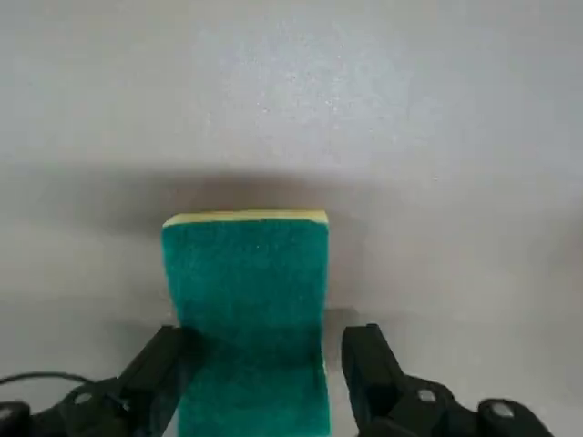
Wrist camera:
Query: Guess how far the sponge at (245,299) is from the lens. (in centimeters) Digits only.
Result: 14.1
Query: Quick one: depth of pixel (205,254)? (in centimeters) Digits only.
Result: 13.7
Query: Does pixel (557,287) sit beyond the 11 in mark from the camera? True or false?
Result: false
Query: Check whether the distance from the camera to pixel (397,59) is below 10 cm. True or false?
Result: false
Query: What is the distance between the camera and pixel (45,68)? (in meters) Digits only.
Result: 0.147
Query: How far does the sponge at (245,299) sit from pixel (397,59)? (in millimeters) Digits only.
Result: 123
